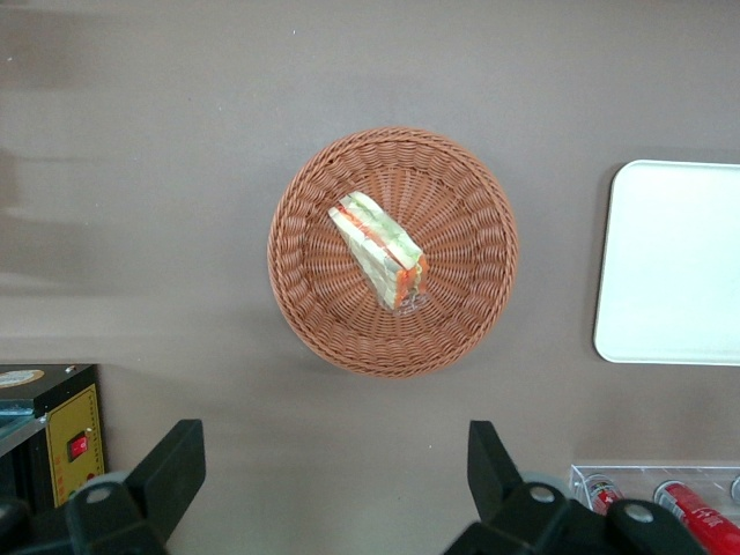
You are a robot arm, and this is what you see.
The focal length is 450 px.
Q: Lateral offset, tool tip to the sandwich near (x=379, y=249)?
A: About 0.021m right, I think.
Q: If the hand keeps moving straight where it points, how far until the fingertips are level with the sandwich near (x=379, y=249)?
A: 0.312m more.
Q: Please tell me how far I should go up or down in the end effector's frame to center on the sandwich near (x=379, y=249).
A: Shift 0.037m up to line up.
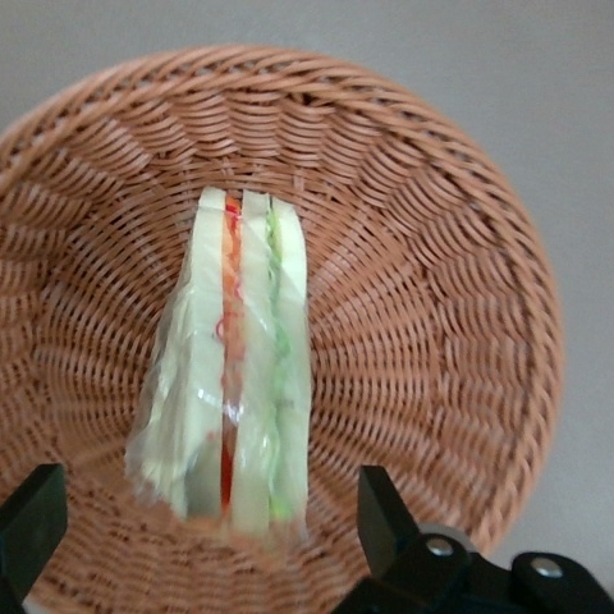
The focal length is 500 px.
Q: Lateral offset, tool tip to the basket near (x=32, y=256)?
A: About 0.095m left, I think.
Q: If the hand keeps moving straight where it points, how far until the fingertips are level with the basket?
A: 0.092m more.
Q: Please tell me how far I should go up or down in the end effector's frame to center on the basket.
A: Shift 0.066m up to line up.
